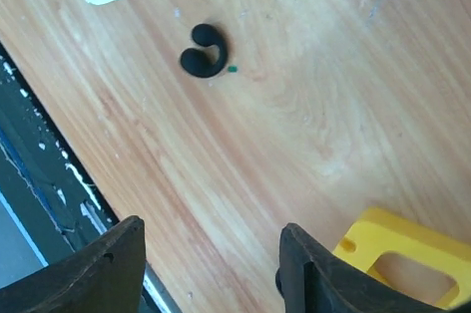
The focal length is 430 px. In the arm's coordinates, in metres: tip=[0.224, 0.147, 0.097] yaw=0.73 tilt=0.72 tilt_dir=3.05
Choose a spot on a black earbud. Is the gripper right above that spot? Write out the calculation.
Black earbud: pixel (196, 61)
Where the gripper would land: (303, 158)
Offset right in the image ≈ -0.056 m
Offset up in the image ≈ 0.045 m
Image right, in the arm's axes = (cos(yaw), sin(yaw)) = (cos(0.73), sin(0.73)) = (0.745, 0.667)
Image up, in the arm's axes = (-sin(yaw), cos(yaw)) = (-0.667, 0.745)
Move = offset right × image right + offset up × image up = -0.056 × (0.745, 0.667) + 0.045 × (-0.667, 0.745) = (-0.072, -0.004) m
Target = tip + move = (0.224, 0.147) + (-0.072, -0.004) = (0.152, 0.143) m
Length of the move = √((-0.072)² + (-0.004)²) = 0.072 m
Lined up (within 0.02 m)? 0.072 ≥ 0.02, so no
